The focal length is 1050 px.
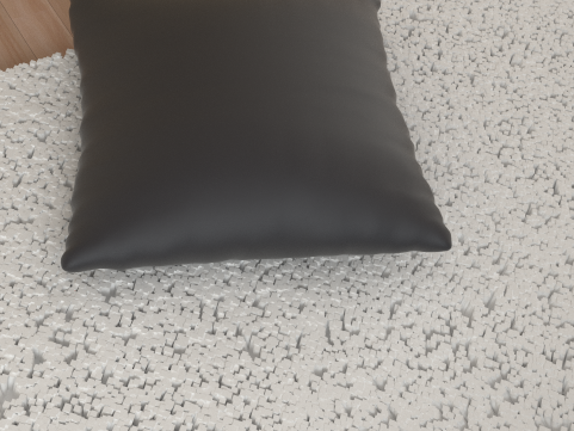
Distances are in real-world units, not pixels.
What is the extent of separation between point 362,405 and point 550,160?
0.63 metres

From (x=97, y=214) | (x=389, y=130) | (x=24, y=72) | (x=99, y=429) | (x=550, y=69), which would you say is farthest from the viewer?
(x=550, y=69)

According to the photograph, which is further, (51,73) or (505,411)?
(51,73)

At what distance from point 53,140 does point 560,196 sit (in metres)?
0.87

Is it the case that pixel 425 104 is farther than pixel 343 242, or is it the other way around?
pixel 425 104

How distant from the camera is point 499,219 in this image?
1794 mm

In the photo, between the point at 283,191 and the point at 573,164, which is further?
the point at 573,164

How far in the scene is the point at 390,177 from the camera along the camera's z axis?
5.25 ft

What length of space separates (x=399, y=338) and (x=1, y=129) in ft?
2.39

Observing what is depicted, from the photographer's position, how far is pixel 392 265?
5.54ft

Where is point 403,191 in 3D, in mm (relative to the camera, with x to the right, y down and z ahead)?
(176, -37, 1599)

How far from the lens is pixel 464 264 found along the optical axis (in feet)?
5.63

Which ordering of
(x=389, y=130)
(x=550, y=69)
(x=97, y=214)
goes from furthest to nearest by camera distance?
(x=550, y=69)
(x=389, y=130)
(x=97, y=214)

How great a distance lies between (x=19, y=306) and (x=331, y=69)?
1.99ft

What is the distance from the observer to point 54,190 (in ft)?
5.49

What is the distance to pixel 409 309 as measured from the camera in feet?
5.39

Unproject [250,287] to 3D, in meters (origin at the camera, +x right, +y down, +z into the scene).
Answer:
(-0.06, 0.11, 1.62)

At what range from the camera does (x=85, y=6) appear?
181cm

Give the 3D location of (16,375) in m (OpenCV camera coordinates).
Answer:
(-0.37, 0.22, 1.46)

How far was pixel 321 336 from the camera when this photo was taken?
1586mm

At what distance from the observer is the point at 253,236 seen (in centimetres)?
155

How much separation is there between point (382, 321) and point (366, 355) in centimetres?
6

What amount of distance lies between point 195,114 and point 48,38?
0.50 metres
